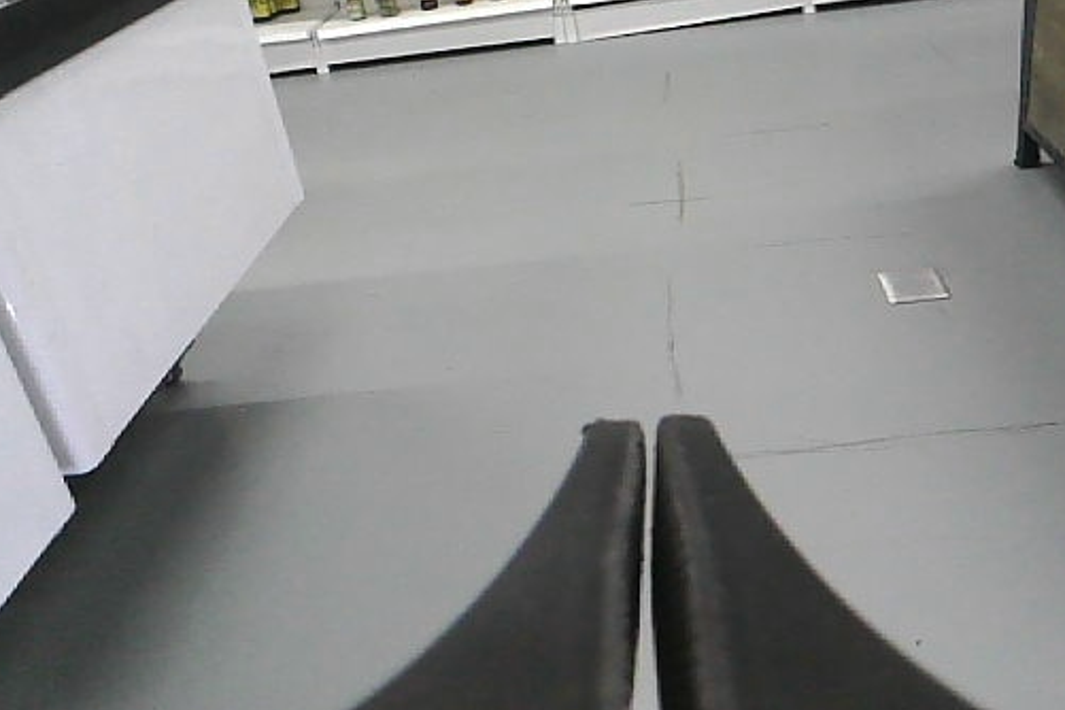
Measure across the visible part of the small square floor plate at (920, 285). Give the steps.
True size ≈ 11.7 cm
Edge pixels: (884, 289), (945, 283)
Apparent size = √((945 − 884)² + (289 − 283)²) = 61 px
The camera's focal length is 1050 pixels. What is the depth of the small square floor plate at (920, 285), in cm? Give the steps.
Depth = focal length × true size / apparent size = 1050 × 11.7 / 61 = 201.4 cm
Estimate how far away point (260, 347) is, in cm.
212.2
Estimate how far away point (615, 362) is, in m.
1.906
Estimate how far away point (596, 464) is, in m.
0.104
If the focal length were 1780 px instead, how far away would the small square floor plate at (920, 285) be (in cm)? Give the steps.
Depth = focal length × true size / apparent size = 1780 × 11.7 / 61 = 341.4 cm
